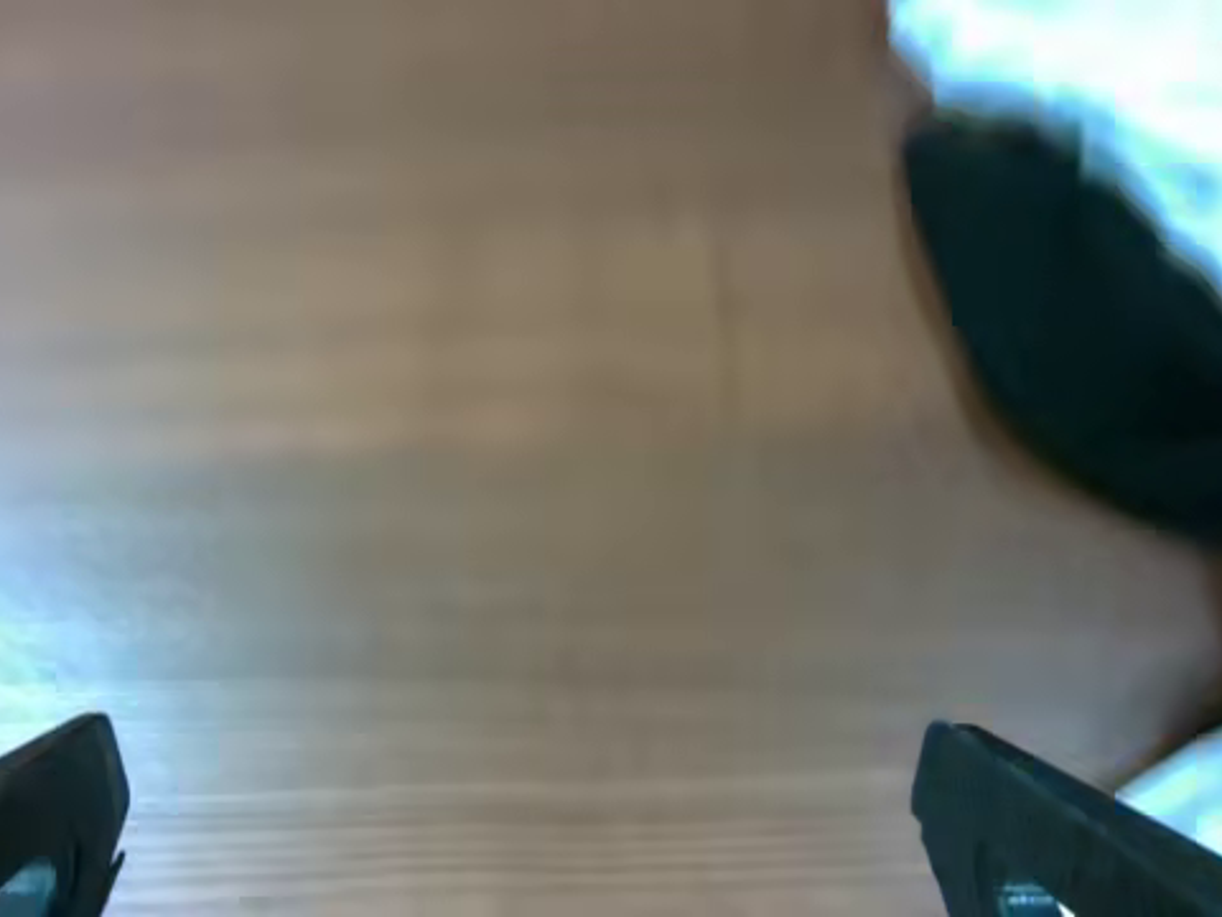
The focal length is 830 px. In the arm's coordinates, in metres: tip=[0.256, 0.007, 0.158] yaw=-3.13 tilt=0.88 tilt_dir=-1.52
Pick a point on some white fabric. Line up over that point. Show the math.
White fabric: at (1157, 75)
Spot straight below the gripper: (568, 820)
Gap right in the image ~ 0.264 m
Gap up in the image ~ 0.302 m
Image right, in the arm's axes = (cos(yaw), sin(yaw)) = (cos(-3.13), sin(-3.13)) = (-1.000, -0.012)
Image up, in the arm's axes = (-sin(yaw), cos(yaw)) = (0.012, -1.000)
Move = gap right * image right + gap up * image up = 0.264 * (-1.000, -0.012) + 0.302 * (0.012, -1.000) = (-0.260, -0.305) m
New position = tip + move = (0.256, 0.007) + (-0.260, -0.305) = (-0.004, -0.298) m
Distance to move = sqrt((-0.260)**2 + (-0.305)**2) = 0.401 m
Lined up to begin with (within 0.02 m)? 0.401 >= 0.02, so no
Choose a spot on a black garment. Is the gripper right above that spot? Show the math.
Black garment: at (1108, 357)
Spot straight below the gripper: (568, 820)
Gap right in the image ~ 0.200 m
Gap up in the image ~ 0.156 m
Image right, in the arm's axes = (cos(yaw), sin(yaw)) = (cos(-3.13), sin(-3.13)) = (-1.000, -0.012)
Image up, in the arm's axes = (-sin(yaw), cos(yaw)) = (0.012, -1.000)
Move = gap right * image right + gap up * image up = 0.200 * (-1.000, -0.012) + 0.156 * (0.012, -1.000) = (-0.198, -0.158) m
New position = tip + move = (0.256, 0.007) + (-0.198, -0.158) = (0.058, -0.151) m
Distance to move = sqrt((-0.198)**2 + (-0.158)**2) = 0.253 m
Lined up (within 0.02 m)? 0.253 >= 0.02, so no
